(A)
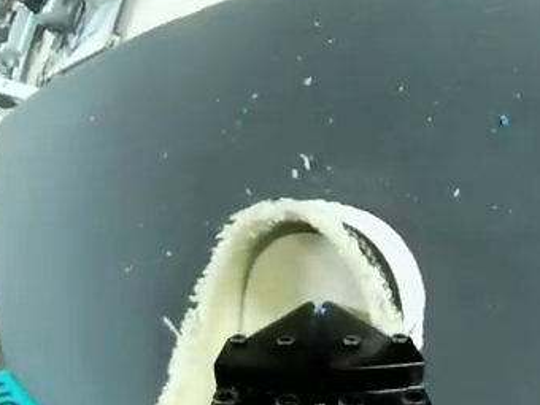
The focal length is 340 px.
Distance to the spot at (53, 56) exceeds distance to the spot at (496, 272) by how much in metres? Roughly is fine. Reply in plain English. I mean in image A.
Something like 1.63 m.
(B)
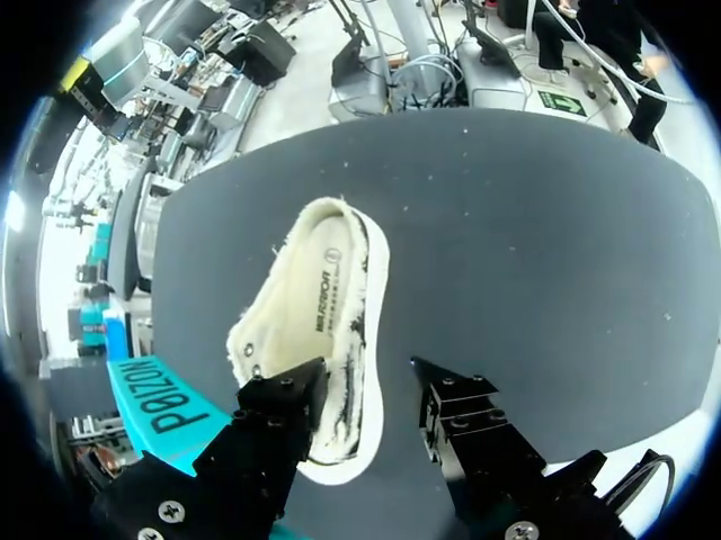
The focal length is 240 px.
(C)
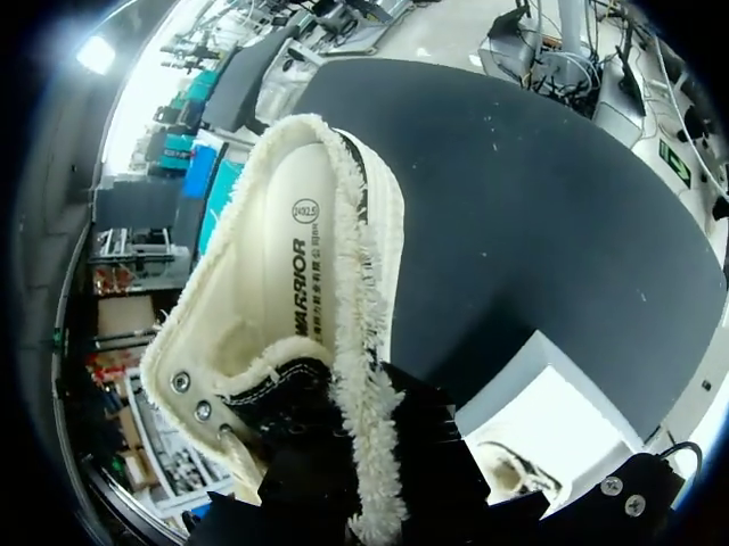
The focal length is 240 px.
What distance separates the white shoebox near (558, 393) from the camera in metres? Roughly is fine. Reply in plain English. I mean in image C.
The depth is 0.17 m.
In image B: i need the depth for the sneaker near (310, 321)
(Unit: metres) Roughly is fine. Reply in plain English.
Somewhere near 0.19 m.
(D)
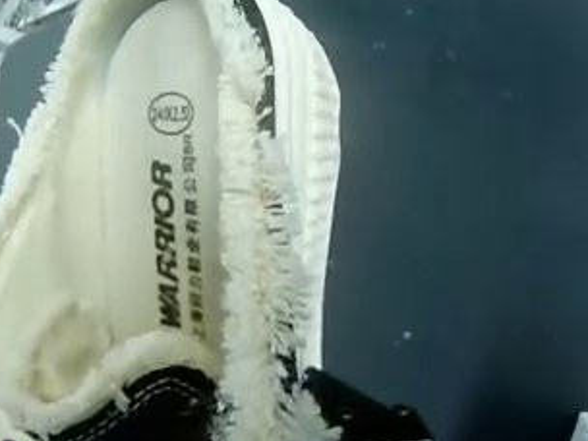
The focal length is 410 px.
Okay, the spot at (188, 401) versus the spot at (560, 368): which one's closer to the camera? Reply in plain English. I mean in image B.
The spot at (560, 368).
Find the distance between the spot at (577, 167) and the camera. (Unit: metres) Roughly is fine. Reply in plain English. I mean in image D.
Its depth is about 0.22 m.
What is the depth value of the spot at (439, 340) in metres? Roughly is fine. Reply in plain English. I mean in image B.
About 0.18 m.
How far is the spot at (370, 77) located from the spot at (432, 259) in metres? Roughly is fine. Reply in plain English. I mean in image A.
Just about 0.08 m.
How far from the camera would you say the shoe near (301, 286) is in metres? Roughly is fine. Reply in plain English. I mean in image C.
0.11 m.
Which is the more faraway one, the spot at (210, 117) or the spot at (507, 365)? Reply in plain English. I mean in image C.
The spot at (210, 117).
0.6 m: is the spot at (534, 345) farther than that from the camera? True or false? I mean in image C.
False.
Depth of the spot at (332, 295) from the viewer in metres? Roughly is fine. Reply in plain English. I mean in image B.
Looks like 0.19 m.
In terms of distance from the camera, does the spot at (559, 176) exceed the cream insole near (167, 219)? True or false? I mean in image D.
True.
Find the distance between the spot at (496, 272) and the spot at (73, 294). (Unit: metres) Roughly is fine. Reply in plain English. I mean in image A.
Just about 0.29 m.
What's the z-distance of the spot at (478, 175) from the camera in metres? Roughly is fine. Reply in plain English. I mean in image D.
Approximately 0.25 m.
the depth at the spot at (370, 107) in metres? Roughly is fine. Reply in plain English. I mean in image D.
Depth: 0.28 m.
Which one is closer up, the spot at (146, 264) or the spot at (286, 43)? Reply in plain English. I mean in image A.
Looks like the spot at (286, 43).
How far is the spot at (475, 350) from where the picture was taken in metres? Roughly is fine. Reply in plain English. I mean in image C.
Somewhere near 0.35 m.
